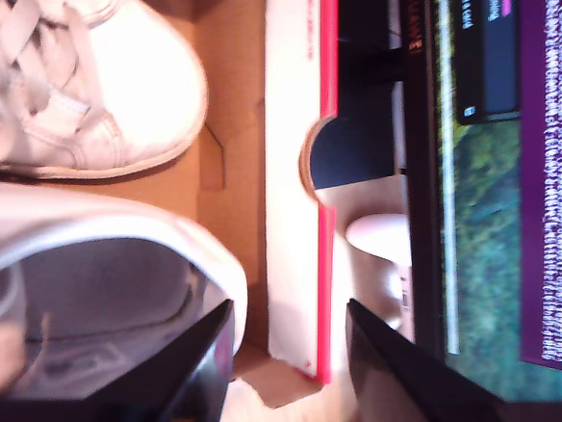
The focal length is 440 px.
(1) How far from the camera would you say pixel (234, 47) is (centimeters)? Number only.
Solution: 23.3
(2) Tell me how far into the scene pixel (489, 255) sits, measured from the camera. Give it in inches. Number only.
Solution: 8.9
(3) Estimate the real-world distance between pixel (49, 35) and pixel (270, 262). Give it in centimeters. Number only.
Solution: 13.7
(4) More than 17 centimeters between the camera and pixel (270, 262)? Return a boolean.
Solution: true
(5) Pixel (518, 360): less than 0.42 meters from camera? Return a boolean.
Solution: true
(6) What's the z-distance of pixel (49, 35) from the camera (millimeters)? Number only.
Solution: 174
